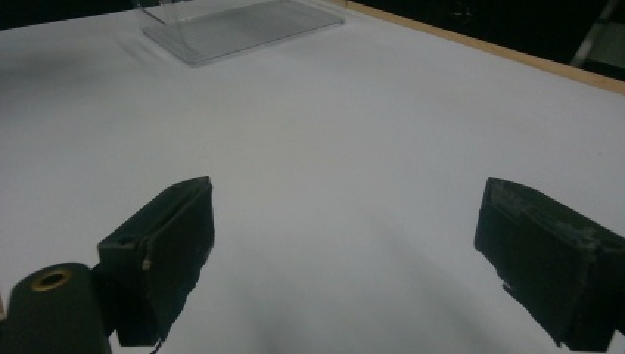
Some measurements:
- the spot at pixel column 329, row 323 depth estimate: 0.154 meters
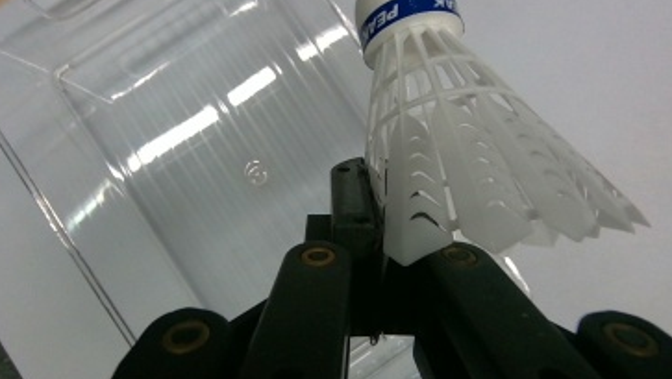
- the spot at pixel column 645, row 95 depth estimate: 0.260 meters
